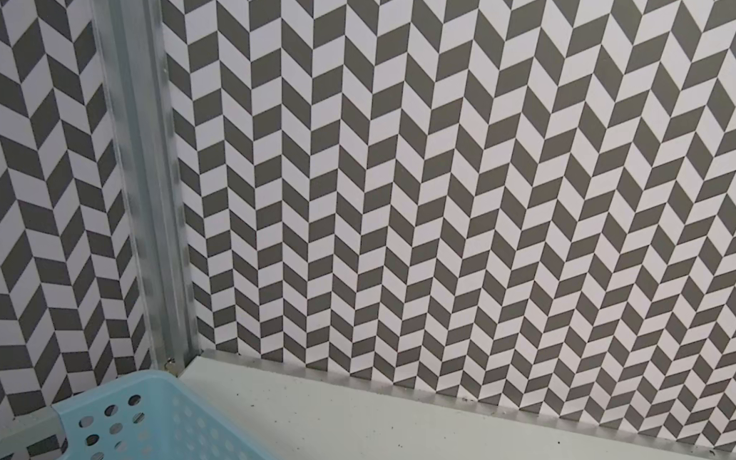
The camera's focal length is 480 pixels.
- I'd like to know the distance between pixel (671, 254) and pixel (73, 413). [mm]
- approximately 495 mm
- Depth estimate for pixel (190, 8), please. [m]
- approximately 0.440 m
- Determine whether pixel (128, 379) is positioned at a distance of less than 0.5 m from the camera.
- yep
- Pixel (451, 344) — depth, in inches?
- approximately 19.6 in
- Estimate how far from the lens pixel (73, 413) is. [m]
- approximately 0.355 m
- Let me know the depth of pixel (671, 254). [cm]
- approximately 40.9 cm
